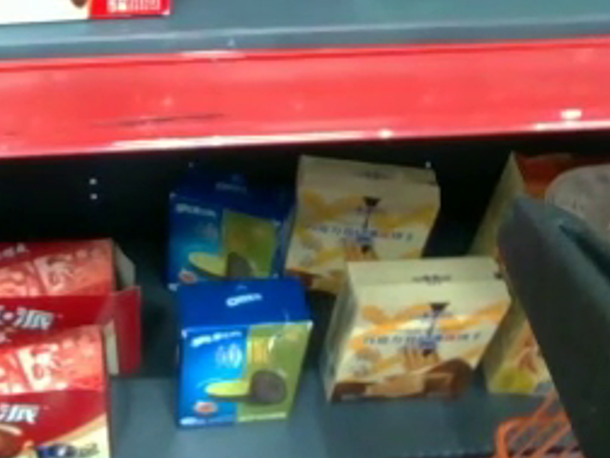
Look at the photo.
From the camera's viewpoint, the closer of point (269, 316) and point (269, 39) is point (269, 39).
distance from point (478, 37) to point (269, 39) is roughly 9 cm
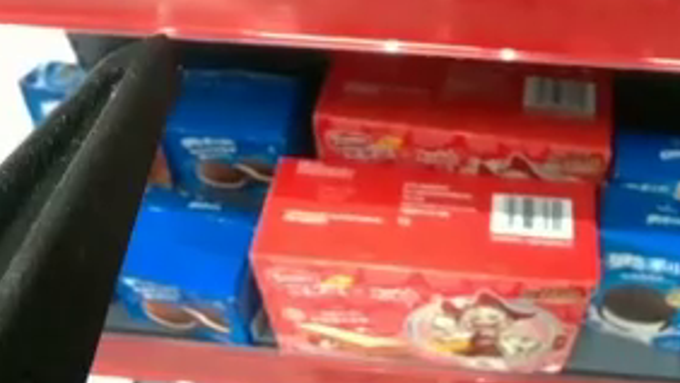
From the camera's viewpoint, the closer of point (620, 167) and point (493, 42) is point (493, 42).
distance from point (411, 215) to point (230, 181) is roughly 19 cm
